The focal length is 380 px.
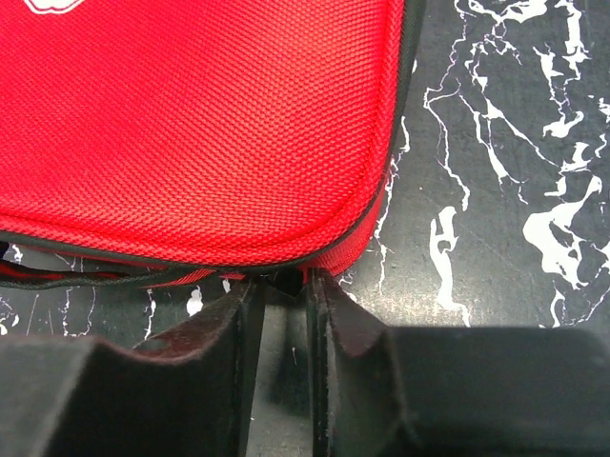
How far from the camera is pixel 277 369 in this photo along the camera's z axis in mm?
183

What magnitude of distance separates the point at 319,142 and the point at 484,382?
7.9cm

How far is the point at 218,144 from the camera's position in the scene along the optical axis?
4.04 inches

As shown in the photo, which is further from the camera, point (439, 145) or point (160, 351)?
point (439, 145)

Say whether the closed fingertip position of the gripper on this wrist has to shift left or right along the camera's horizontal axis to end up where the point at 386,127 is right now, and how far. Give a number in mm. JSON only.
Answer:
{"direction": "right", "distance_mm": 30}

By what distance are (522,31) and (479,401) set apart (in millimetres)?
252

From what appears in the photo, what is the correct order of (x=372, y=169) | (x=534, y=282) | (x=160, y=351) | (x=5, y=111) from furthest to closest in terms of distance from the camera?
1. (x=534, y=282)
2. (x=5, y=111)
3. (x=372, y=169)
4. (x=160, y=351)

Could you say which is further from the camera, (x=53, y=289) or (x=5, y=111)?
(x=53, y=289)

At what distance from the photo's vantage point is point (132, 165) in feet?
0.347

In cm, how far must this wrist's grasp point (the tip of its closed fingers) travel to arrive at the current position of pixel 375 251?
6.1

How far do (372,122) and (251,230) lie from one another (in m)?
0.044

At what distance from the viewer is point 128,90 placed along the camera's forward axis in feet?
0.377

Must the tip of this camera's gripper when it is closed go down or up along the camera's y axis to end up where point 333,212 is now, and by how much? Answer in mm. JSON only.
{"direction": "up", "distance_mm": 22}

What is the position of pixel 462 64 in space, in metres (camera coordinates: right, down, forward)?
(0.090, -0.096, 0.214)

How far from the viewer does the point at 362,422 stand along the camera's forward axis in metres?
0.054

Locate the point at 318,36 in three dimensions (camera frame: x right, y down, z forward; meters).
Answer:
(0.004, -0.057, 0.108)

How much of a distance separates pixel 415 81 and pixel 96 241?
187mm

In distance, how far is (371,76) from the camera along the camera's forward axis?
104 millimetres

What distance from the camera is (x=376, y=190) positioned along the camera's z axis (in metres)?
0.101

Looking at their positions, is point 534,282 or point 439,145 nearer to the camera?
point 534,282

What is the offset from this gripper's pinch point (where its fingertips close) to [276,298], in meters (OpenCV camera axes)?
(-0.007, 0.017, 0.043)

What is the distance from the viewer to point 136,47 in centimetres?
12.0

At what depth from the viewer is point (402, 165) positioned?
202 mm

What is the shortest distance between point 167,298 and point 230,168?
12.3cm

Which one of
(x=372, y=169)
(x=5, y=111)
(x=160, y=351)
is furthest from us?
(x=5, y=111)

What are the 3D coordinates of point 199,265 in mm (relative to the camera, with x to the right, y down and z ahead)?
(-29, 9, 103)

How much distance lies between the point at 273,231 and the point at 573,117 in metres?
0.191
